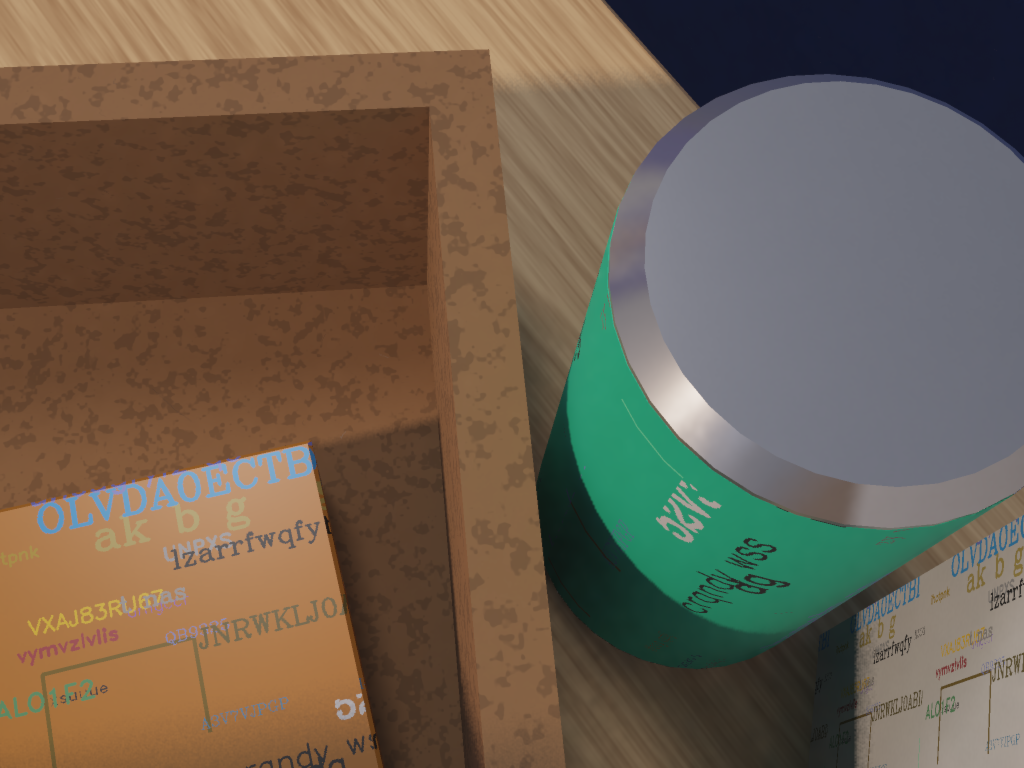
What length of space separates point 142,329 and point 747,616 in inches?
5.92

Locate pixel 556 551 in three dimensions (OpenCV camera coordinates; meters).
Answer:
(0.009, 0.033, 0.245)

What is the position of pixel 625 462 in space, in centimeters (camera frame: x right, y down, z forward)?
(1.6, 1.1, 17.7)

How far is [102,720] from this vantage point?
218 mm

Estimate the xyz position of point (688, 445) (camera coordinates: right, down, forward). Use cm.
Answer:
(2.2, 0.8, 15.4)

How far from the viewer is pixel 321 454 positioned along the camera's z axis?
0.886ft

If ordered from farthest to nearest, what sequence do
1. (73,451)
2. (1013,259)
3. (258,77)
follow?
(73,451)
(258,77)
(1013,259)

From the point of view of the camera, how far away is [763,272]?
0.521ft

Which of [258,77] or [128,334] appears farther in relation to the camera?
[128,334]

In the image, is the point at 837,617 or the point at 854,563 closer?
the point at 854,563

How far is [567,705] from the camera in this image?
25.7 cm

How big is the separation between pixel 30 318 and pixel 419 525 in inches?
3.90

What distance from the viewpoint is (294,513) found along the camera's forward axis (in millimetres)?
234

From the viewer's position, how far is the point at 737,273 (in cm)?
15.9

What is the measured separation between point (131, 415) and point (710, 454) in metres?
0.159

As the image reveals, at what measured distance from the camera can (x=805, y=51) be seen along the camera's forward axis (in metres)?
0.784

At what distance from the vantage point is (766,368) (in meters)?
0.154

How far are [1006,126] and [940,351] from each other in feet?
1.891

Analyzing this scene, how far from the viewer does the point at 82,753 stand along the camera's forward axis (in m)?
0.216

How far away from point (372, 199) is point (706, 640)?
0.107 meters

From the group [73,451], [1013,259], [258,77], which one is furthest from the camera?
[73,451]

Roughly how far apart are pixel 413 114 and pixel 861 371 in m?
0.102

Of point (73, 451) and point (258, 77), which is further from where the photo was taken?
point (73, 451)
